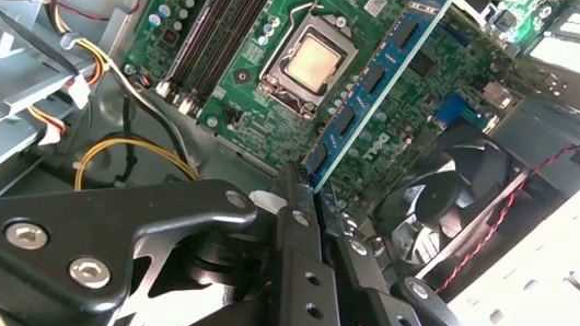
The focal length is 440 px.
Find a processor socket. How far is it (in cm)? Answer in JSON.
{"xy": [313, 55], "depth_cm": 31.5}
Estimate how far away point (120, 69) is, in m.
0.326
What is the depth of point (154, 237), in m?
0.094
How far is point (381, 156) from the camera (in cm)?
36.0
